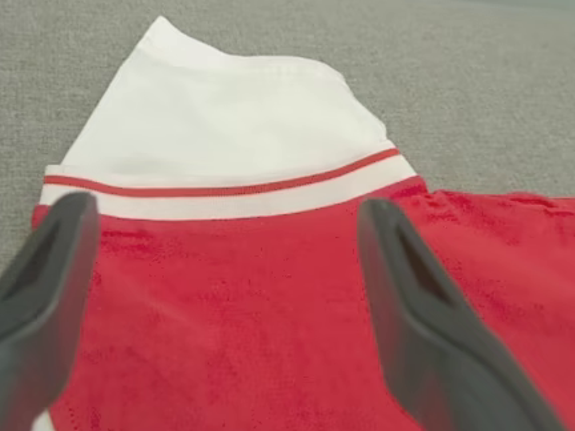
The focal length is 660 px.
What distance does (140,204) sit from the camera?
24.2 cm

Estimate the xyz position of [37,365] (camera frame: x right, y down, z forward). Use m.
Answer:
(-0.030, 0.018, 0.077)

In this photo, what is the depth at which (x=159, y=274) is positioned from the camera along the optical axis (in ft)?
0.765

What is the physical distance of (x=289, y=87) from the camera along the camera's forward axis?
301 mm

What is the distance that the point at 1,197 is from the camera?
0.238m

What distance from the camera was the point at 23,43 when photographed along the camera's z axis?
0.973 feet

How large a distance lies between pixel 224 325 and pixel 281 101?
112 mm

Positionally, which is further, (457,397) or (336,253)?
(336,253)

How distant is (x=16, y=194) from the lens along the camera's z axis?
0.791ft

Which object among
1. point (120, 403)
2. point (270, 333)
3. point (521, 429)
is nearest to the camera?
point (521, 429)

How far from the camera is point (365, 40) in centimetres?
39.0

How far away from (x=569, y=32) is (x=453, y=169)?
0.229m

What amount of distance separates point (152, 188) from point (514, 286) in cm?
15.6

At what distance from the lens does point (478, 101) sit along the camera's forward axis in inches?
14.83

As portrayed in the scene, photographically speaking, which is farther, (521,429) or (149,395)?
(149,395)

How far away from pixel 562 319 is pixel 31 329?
0.253 m

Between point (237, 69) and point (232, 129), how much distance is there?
4.0cm

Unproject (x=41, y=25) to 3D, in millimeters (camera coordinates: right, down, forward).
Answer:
(-122, -95, 309)

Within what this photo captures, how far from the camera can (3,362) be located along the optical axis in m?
0.071

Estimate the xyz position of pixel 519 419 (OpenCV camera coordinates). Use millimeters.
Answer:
(24, 22, 73)

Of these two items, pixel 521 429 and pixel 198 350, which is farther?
pixel 198 350

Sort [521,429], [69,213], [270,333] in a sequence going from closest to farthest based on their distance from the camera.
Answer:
[521,429] < [69,213] < [270,333]

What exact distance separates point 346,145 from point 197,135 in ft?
0.212
